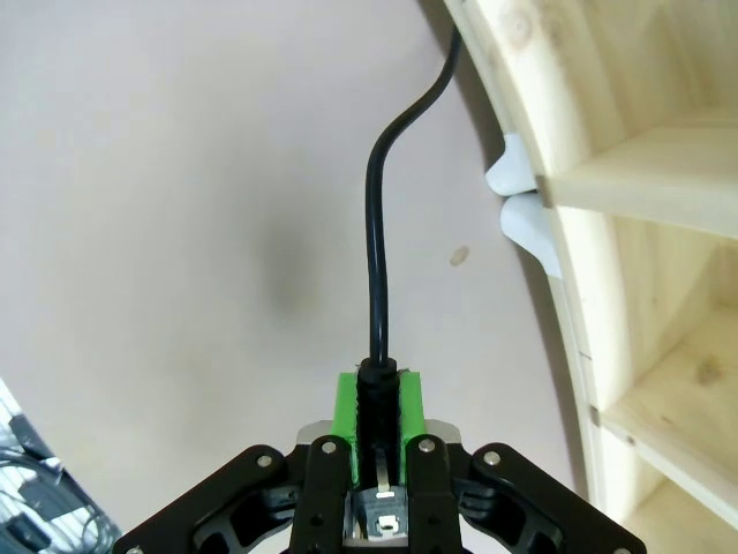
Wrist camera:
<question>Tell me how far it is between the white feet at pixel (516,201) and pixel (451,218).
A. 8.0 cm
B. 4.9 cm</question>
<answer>B.</answer>
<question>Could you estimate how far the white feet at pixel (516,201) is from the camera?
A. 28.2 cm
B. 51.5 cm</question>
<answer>A.</answer>
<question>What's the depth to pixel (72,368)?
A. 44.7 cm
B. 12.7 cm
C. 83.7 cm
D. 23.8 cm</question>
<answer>D.</answer>
